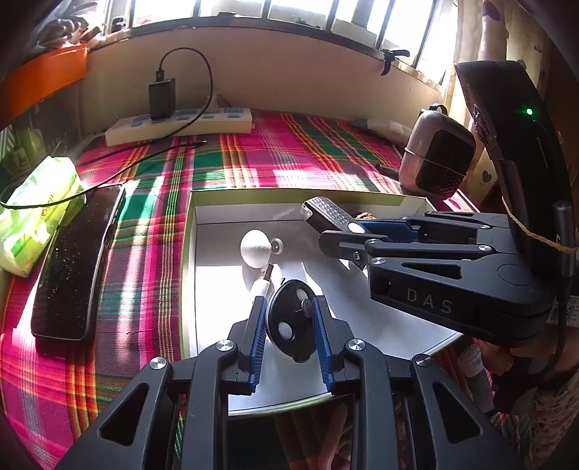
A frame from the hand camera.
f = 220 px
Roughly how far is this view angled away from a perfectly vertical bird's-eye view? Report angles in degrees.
45°
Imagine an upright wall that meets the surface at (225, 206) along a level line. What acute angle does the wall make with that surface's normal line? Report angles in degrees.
81°
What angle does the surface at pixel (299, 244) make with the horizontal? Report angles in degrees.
2°
